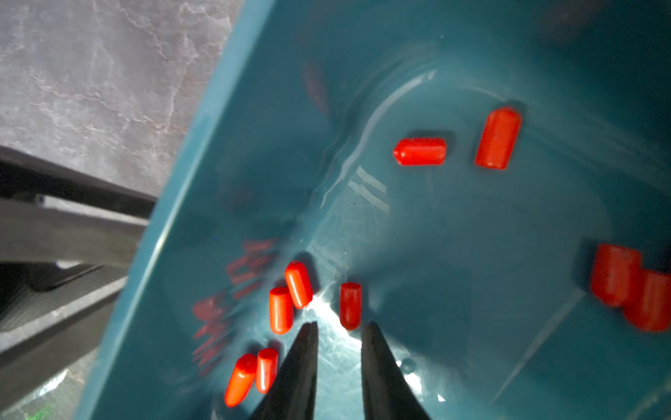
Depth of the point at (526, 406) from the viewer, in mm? 89 mm, roughly.
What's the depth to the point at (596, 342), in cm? Maybe 8.2 cm.
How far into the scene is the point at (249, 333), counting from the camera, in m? The point at (249, 333) sits about 0.120 m away.
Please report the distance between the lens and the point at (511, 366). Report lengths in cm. The camera is 8.9 cm from the point at (511, 366).
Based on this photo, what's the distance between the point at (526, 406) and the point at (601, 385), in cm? Straight line: 2.5 cm.
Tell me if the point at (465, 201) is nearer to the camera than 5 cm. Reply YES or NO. NO
